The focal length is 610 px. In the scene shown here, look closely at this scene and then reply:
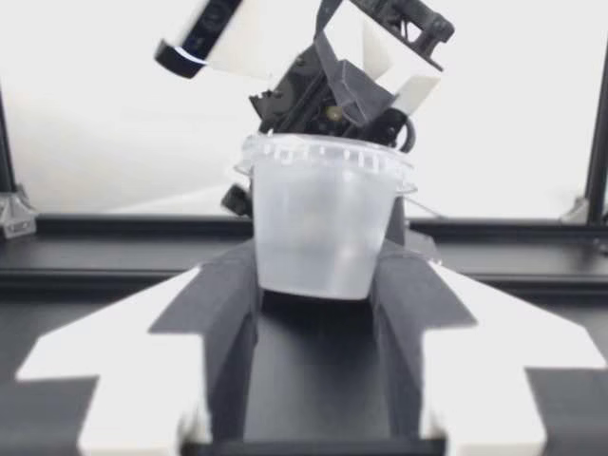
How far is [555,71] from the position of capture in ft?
2.456

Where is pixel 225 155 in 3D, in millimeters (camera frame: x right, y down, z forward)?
(-132, -94, 823)

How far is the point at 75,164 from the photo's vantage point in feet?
2.725

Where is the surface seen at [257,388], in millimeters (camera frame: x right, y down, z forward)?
(-49, 124, 460)

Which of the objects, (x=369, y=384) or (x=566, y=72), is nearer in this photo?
(x=369, y=384)

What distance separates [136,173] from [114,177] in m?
0.031

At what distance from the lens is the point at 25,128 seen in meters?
0.814

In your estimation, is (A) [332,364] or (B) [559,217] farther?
(B) [559,217]

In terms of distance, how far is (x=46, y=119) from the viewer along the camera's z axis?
0.809 meters

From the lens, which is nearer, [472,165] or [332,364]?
[332,364]

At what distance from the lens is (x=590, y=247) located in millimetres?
708

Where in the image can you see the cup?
(323, 223)

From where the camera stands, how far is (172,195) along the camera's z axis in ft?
2.769

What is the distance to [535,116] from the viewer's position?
2.524 feet

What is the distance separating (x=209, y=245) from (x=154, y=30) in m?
0.285

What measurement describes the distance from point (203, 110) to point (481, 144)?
1.201 ft

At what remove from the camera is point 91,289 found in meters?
0.622

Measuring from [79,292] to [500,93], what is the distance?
54.6 cm
